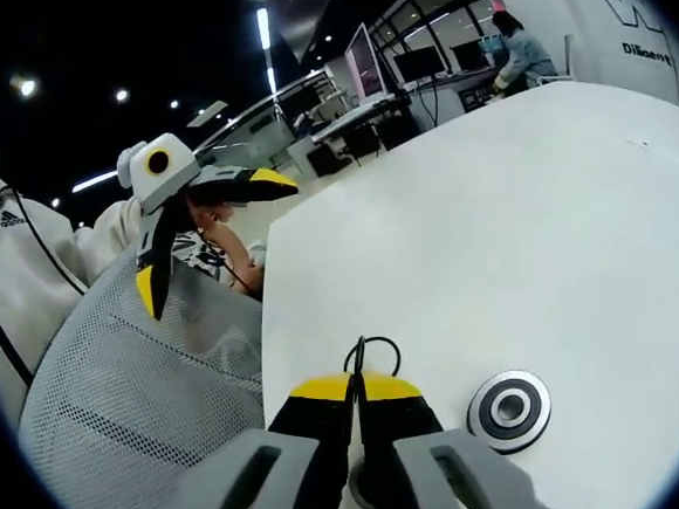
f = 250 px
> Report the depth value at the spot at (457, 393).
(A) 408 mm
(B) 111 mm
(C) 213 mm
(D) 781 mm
B
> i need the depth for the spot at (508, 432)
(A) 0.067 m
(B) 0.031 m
A
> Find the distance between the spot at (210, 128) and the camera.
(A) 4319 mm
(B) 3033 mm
A
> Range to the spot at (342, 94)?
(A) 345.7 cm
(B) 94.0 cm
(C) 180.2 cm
A
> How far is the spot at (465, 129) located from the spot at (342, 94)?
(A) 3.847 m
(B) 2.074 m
A
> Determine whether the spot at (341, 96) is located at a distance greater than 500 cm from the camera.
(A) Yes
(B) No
B
